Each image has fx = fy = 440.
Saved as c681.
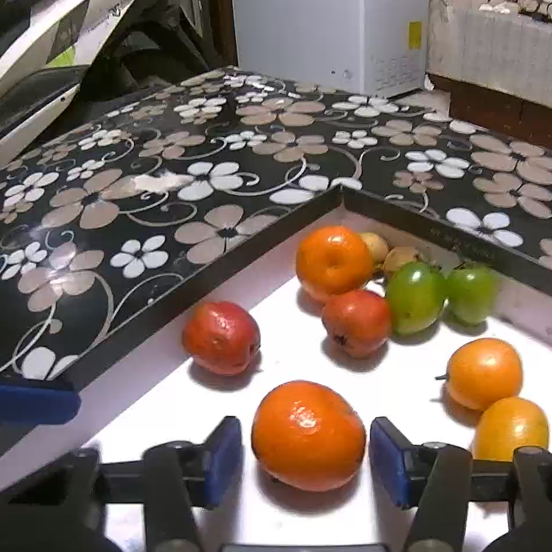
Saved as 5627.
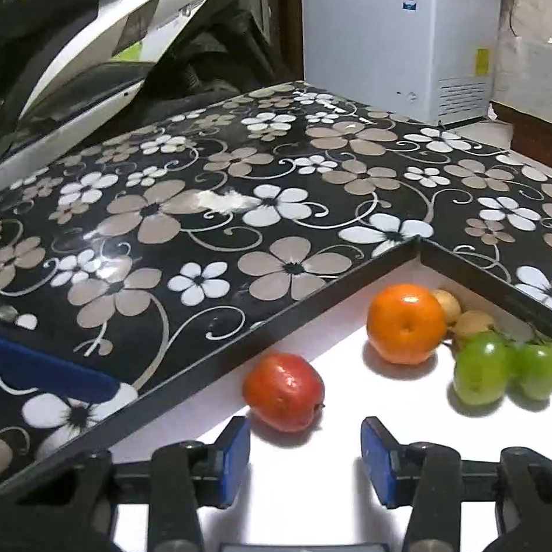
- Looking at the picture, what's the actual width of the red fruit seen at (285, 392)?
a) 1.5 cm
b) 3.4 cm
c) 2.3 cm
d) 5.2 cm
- b
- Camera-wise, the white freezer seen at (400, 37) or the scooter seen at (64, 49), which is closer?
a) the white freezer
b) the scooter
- b
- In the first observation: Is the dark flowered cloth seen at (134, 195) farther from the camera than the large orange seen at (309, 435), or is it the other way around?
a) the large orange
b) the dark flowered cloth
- b
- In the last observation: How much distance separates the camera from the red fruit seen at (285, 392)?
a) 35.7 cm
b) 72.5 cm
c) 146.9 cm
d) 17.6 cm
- d
